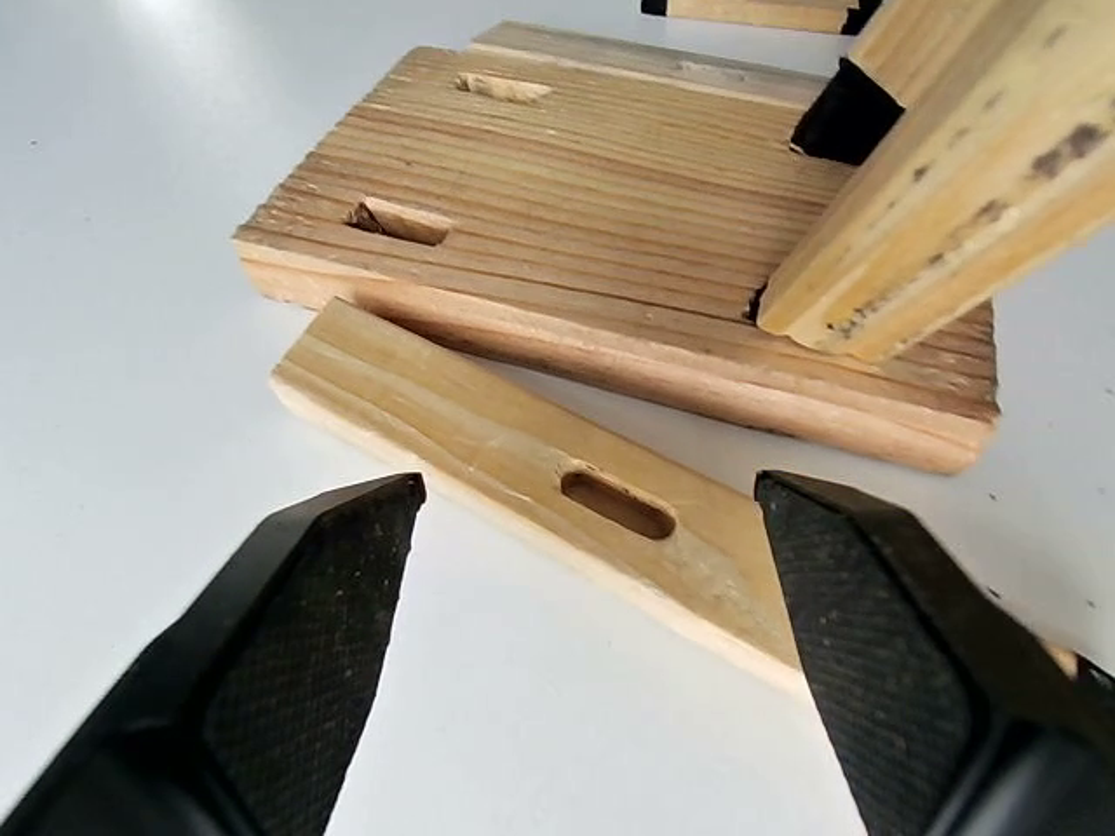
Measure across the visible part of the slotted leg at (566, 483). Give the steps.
Physical size ≈ 3.6 cm
Edge pixels: (533, 542), (599, 427)
Size in pixels = √((599 - 533)² + (542 - 427)²) = 133 px
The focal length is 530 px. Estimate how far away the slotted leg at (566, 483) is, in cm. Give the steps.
Distance = focal length · physical size / size in pixels = 530 · 3.6 / 133 = 14.3 cm
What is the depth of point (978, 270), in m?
0.107
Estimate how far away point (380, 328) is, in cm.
16.2
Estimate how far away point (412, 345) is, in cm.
15.8
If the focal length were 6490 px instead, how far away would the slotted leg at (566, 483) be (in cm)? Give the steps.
Distance = focal length · physical size / size in pixels = 6490 · 3.6 / 133 = 175.7 cm
